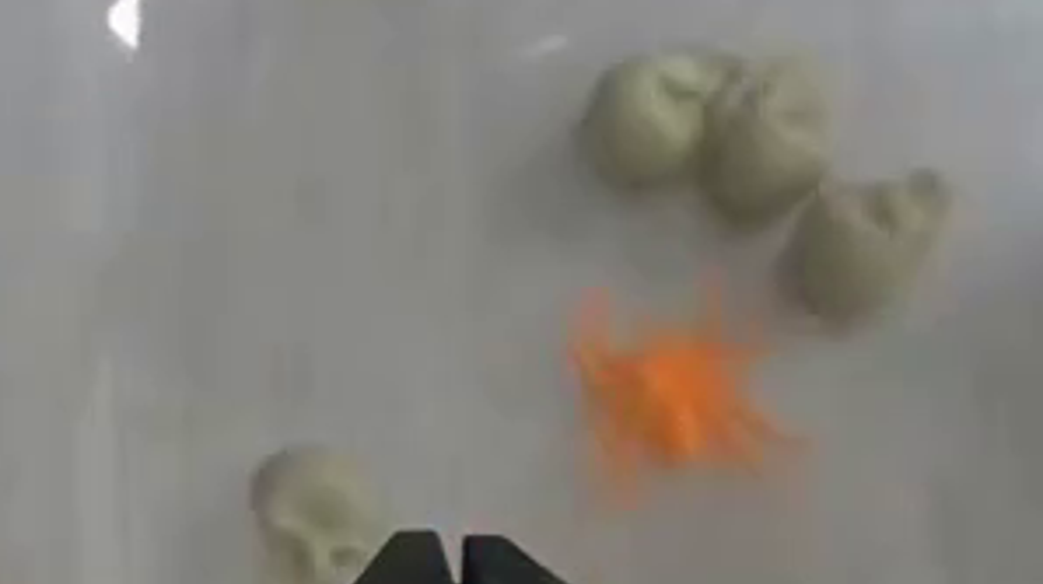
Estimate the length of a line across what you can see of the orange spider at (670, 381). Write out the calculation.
True size ≈ 2.5 cm
Endpoints: (589, 403), (764, 356)
Size in the image = √((764 − 589)² + (403 − 356)²) = 181 px
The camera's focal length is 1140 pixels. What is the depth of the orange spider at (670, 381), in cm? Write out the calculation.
Distance from the camera = focal length × true size ÷ size in the image = 1140 × 2.5 ÷ 181 = 15.7 cm
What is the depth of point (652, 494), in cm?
14.8
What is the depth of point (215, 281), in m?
0.158
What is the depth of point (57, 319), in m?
0.156
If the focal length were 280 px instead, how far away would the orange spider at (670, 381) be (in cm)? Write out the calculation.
Distance from the camera = focal length × true size ÷ size in the image = 280 × 2.5 ÷ 181 = 3.9 cm
